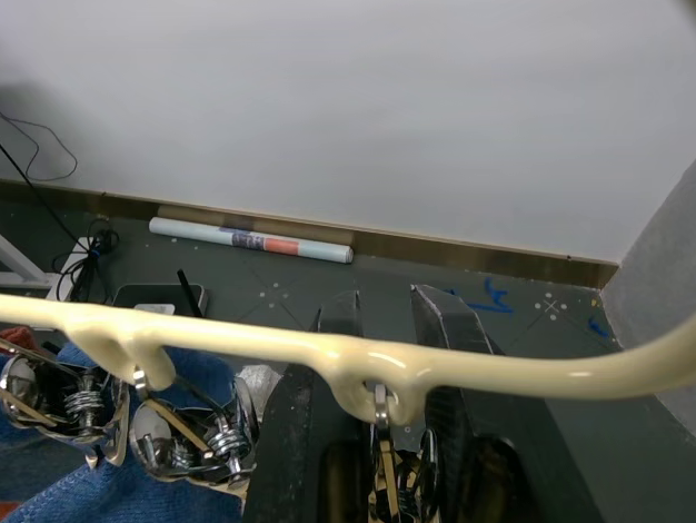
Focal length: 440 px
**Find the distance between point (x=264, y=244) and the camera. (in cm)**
119.0 centimetres

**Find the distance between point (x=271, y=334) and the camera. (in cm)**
6.6 centimetres

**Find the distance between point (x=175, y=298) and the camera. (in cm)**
106.3 centimetres

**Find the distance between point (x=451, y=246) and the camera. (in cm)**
107.9 centimetres

